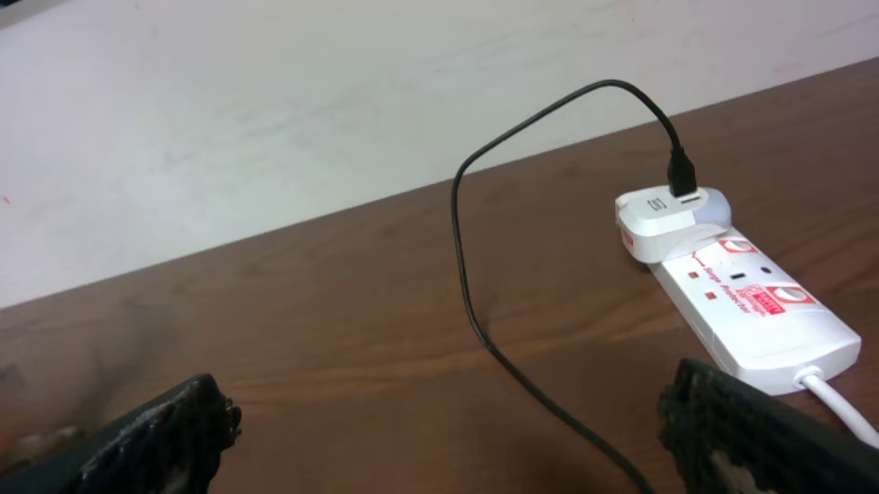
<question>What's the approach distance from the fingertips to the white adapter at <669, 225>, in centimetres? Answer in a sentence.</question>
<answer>Measured along the approach axis, the fingertips are short of the white adapter at <669, 225> by 20.9 centimeters.</answer>
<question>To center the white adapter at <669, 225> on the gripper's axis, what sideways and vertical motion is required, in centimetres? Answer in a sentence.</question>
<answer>The in-plane displacement from the gripper axis to the white adapter at <669, 225> amounts to 15.7 centimeters right and 4.2 centimeters down.</answer>
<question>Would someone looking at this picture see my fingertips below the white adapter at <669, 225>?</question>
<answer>Yes.</answer>
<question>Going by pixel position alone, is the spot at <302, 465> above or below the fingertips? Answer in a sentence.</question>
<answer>In the photo, the spot at <302, 465> is below the fingertips.</answer>
